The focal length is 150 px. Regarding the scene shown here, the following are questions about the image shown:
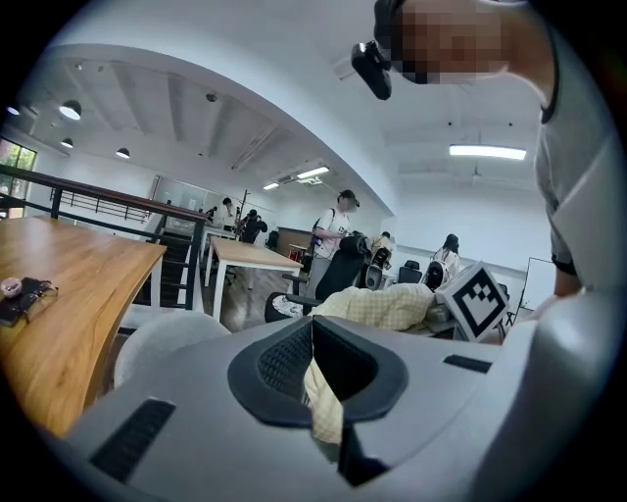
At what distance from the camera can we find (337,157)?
1604mm

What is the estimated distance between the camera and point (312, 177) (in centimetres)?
381.2

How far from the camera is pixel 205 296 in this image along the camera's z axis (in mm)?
1538

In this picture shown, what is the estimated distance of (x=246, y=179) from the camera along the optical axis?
209.03 inches

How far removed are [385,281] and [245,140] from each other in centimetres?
496.1

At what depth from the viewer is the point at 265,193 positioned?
5.412 m

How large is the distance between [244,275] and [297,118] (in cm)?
263.5

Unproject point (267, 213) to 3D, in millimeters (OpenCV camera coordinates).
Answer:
(-1742, -1361, 5594)

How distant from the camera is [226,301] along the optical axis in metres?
1.616

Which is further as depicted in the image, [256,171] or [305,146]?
[256,171]

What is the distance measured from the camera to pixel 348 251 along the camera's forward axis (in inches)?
43.76

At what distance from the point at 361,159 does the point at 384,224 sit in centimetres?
188.6

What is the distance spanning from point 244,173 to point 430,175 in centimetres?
610.1

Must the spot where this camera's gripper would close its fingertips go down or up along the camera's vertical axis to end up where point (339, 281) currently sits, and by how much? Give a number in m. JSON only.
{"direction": "down", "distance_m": 0.188}

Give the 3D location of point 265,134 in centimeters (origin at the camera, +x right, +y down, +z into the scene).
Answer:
(-113.0, -270.7, 294.2)

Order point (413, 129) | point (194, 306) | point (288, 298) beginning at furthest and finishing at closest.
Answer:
point (413, 129) → point (194, 306) → point (288, 298)

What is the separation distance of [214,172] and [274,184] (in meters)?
2.433

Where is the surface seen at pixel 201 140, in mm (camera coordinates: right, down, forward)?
(-3474, -3362, 3363)

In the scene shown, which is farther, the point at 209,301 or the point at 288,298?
the point at 209,301

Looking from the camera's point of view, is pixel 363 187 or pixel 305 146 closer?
pixel 363 187

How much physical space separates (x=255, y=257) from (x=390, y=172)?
114.33 inches

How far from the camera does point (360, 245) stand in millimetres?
1023

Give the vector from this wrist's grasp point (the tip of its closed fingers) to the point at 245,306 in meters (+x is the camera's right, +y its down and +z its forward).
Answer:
(-0.826, 0.665, 1.541)

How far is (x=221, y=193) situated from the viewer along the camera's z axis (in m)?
4.950

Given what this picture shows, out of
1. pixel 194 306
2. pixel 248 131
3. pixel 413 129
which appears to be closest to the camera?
pixel 194 306

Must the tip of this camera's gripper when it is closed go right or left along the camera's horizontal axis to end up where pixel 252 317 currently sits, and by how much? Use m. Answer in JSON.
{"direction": "left", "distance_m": 0.672}

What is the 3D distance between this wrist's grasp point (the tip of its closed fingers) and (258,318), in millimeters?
1682
